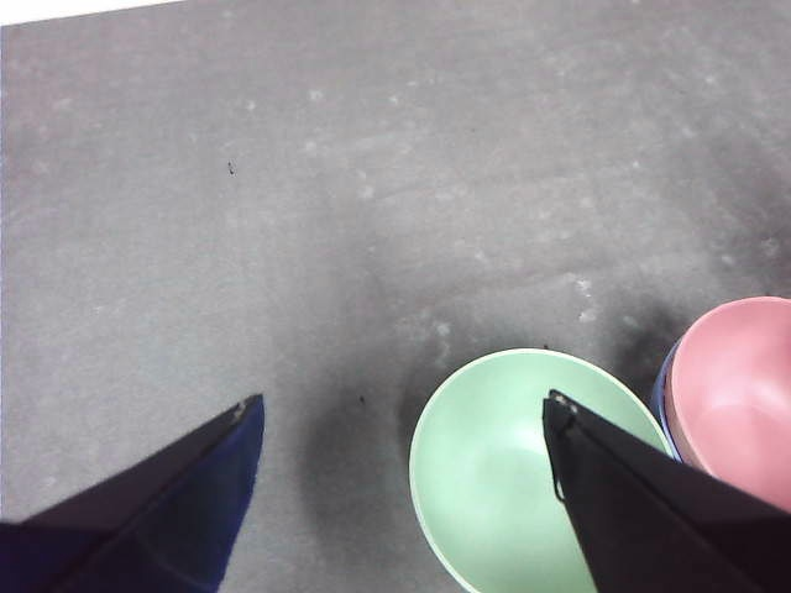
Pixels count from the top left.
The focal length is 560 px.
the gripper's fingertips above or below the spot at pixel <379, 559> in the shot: Above.
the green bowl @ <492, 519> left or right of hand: Right.
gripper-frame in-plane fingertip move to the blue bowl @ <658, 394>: 16.0 cm to the right, 11.1 cm down.
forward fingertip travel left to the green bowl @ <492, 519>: 17.6 cm.
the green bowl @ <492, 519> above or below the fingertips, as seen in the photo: Below.
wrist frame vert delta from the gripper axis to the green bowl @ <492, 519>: 19.0 cm down.
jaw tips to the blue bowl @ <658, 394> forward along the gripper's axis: 19.7 cm.
